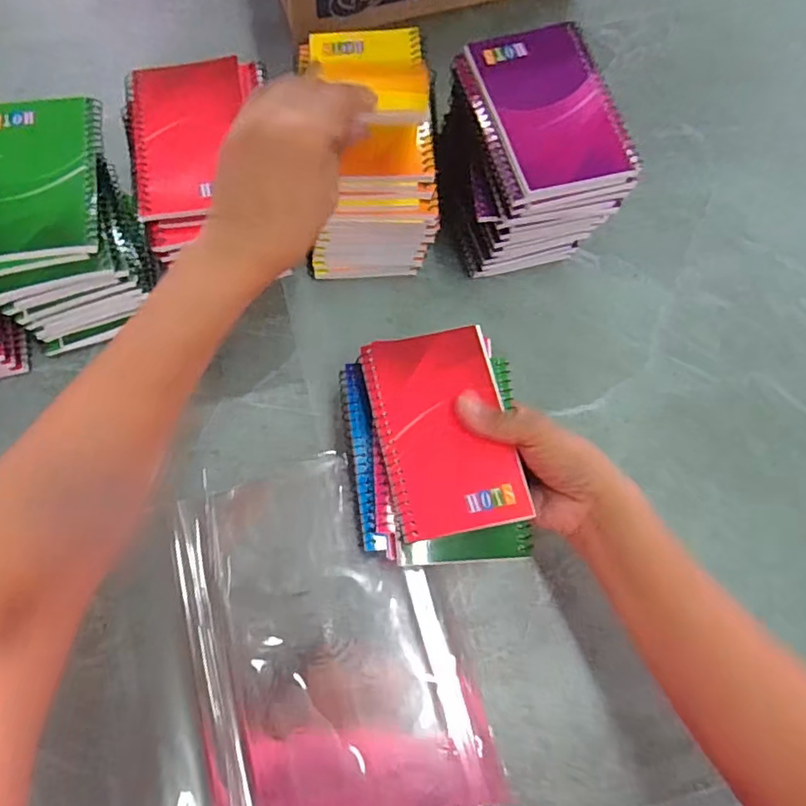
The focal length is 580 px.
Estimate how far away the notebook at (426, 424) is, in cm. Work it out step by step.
Endpoints: (420, 335), (470, 532)
Physical span ≈ 12.9 cm
Apparent span = √((470 − 420)² + (532 − 335)²) = 203 px
Distance = focal length × physical span / apparent span = 580 × 12.9 / 203 = 36.9 cm
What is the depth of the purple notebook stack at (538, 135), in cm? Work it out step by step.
Endpoints: (540, 27), (538, 265)
Physical span ≈ 18.6 cm
Apparent span = √((540 − 538)² + (265 − 27)²) = 238 px
Distance = focal length × physical span / apparent span = 580 × 18.6 / 238 = 45.3 cm
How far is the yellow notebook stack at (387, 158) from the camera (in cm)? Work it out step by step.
Endpoints: (362, 30), (376, 277)
Physical span ≈ 19.7 cm
Apparent span = √((376 − 362)² + (277 − 30)²) = 247 px
Distance = focal length × physical span / apparent span = 580 × 19.7 / 247 = 46.3 cm
